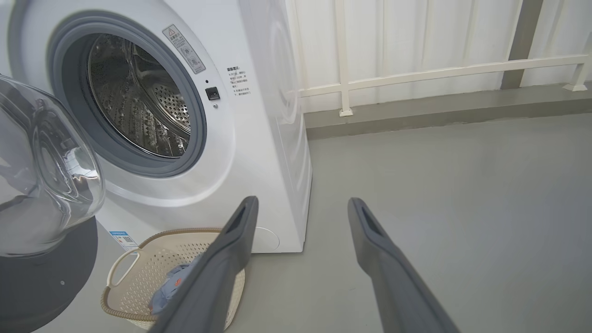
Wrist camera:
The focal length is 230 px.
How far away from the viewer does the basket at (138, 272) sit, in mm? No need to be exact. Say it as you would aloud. Five hundred forty-seven millimetres.
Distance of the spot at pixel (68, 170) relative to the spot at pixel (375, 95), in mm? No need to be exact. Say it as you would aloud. One thousand two hundred sixty-six millimetres.
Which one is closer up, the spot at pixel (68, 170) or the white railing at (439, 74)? The spot at pixel (68, 170).
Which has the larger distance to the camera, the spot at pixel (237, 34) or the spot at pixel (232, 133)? The spot at pixel (232, 133).
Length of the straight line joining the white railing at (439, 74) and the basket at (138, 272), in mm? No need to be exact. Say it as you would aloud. One thousand three hundred fifty millimetres.
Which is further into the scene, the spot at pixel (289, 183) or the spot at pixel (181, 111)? The spot at pixel (181, 111).
